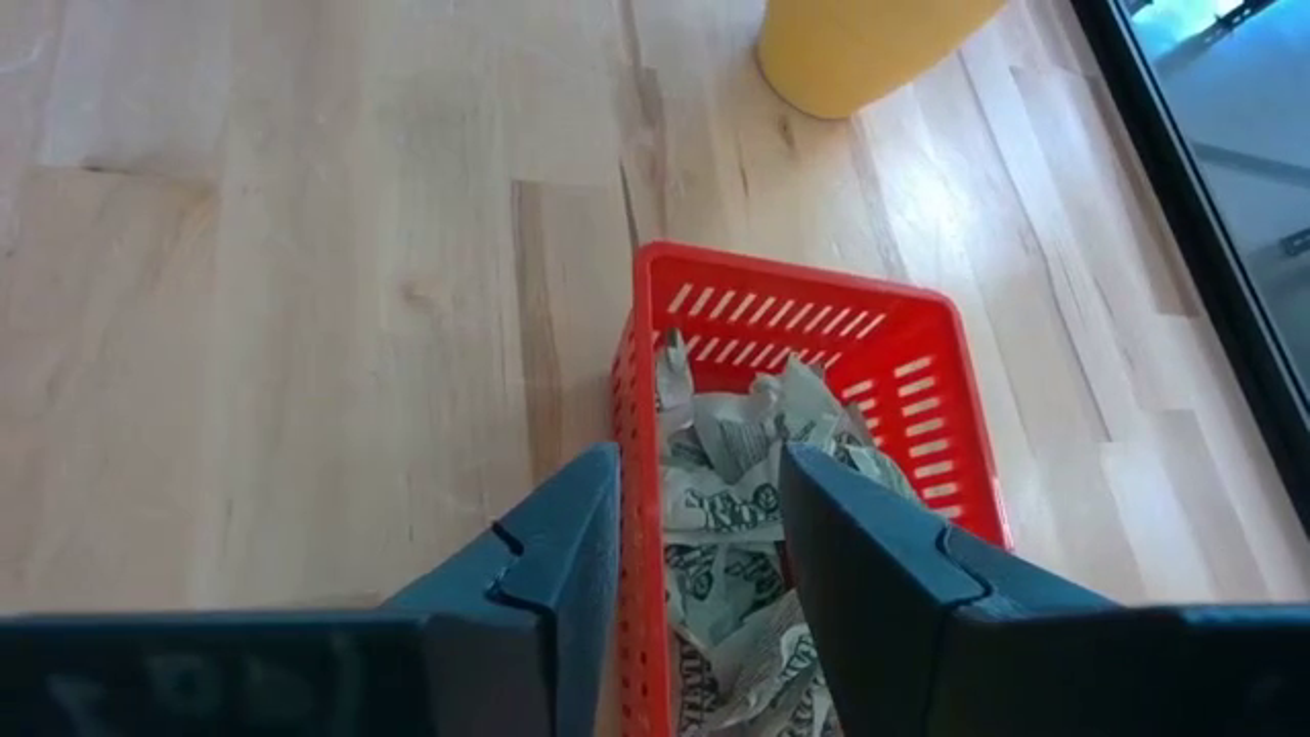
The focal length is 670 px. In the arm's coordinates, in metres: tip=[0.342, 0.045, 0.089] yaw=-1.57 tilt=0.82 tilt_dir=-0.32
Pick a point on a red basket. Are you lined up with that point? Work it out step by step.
Red basket: at (752, 308)
Where the gripper would land if lowered straight down: (631, 527)
Offset right in the picture ≈ 0.042 m
Offset up in the picture ≈ 0.071 m
Picture right, in the arm's axes = (cos(yaw), sin(yaw)) = (cos(-1.57), sin(-1.57)) = (0.001, -1.000)
Picture up, in the arm's axes = (-sin(yaw), cos(yaw)) = (1.000, 0.001)
Move = offset right · picture right + offset up · picture up = 0.042 · (0.001, -1.000) + 0.071 · (1.000, 0.001) = (0.071, -0.042) m
Goal = tip + move = (0.342, 0.045) + (0.071, -0.042) = (0.413, 0.003) m
Length of the move = √(0.071² + (-0.042)²) = 0.082 m
Lined up (within 0.02 m)? 0.082 ≥ 0.02, so no
